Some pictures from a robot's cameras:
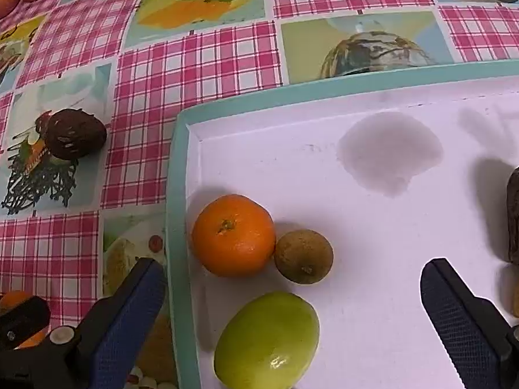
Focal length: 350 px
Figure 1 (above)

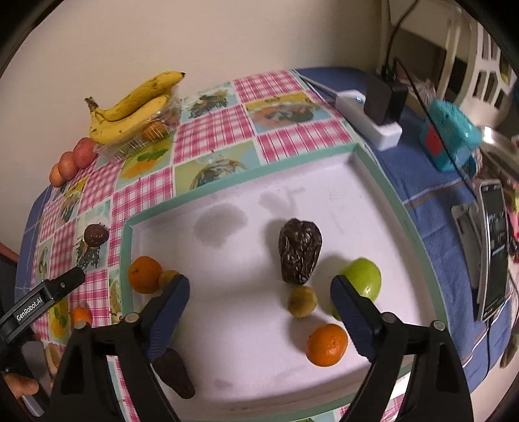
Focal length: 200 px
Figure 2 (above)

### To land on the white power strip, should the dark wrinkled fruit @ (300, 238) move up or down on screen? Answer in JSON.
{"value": "up"}

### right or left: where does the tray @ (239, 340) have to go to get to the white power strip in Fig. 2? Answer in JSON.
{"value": "right"}

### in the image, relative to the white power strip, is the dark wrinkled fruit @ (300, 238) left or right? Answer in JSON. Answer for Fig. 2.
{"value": "left"}

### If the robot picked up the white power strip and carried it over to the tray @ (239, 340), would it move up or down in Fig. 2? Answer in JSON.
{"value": "down"}

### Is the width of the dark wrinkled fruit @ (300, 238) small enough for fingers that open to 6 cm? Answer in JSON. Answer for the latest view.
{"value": true}

